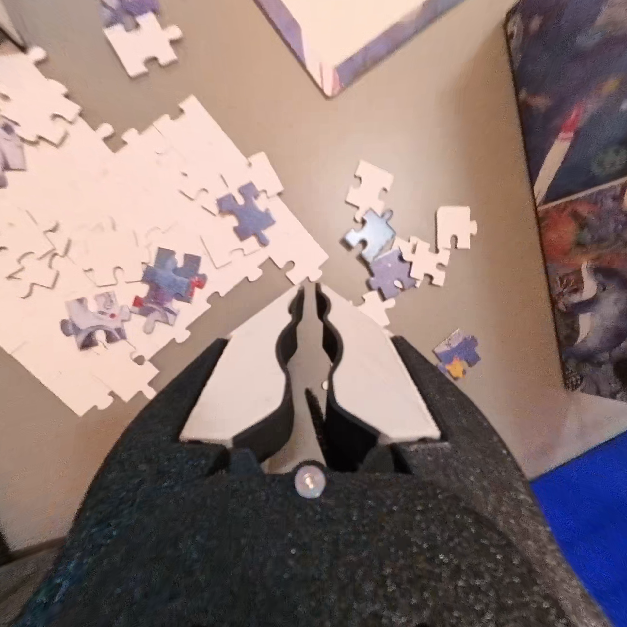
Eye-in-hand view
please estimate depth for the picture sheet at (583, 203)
The depth is 0.183 m.
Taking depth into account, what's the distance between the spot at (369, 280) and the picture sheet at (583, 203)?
My estimate is 0.157 m.
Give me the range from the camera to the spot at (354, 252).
The camera is 0.191 m from the spot at (354, 252).
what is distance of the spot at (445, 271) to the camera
Close to 0.202 m.
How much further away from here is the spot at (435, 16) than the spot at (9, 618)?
That's about 0.045 m.
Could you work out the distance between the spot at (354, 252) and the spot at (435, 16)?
Looks like 0.185 m.
